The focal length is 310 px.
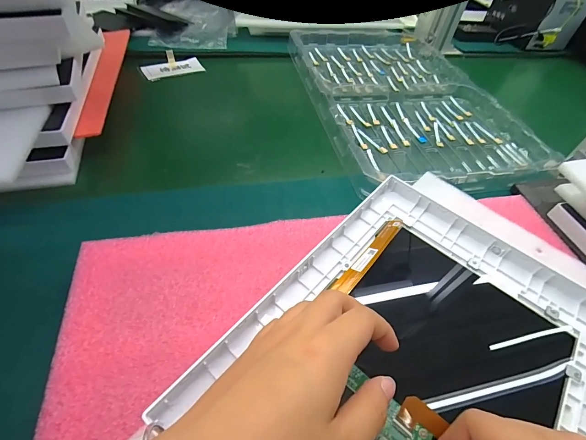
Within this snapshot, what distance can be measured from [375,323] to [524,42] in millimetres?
910

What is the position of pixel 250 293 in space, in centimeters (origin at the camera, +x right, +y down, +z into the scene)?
(-3.8, 6.4, 27.2)

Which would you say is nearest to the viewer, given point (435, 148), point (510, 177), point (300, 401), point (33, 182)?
point (300, 401)

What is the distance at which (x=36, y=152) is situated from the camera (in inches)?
12.42

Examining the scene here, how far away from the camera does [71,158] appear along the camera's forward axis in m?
0.37

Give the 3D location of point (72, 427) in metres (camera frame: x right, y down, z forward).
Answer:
(-0.144, 0.135, 0.202)

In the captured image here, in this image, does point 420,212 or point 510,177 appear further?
point 510,177

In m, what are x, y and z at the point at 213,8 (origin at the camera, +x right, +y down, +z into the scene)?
(-0.176, -0.467, 0.684)

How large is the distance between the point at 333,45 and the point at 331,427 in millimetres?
711

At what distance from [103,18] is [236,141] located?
0.38m

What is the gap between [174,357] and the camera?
0.23m

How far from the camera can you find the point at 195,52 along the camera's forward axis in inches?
23.87

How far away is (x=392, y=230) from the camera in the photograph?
0.969 ft

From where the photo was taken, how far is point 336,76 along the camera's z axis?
58.3 cm

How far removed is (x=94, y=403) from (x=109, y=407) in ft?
0.04

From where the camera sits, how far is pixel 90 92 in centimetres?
42.3

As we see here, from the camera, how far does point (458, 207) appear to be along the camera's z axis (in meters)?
0.34

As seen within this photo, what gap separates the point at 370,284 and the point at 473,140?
49.9 cm

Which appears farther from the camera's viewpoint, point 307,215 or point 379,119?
point 379,119

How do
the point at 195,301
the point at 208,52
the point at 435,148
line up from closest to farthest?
the point at 195,301 < the point at 435,148 < the point at 208,52

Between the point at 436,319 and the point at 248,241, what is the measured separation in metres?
0.88

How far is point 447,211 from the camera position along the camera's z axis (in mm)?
318
